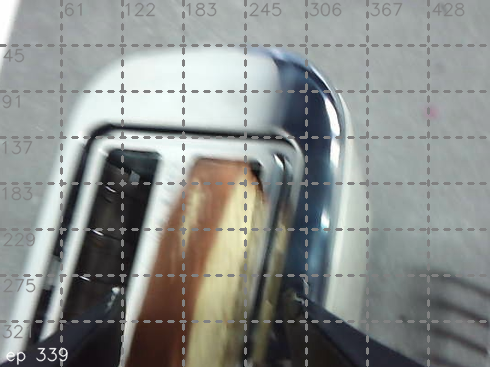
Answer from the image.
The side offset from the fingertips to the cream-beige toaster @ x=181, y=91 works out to 0.012 m left.
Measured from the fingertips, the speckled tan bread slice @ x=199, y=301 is 0.039 m away.
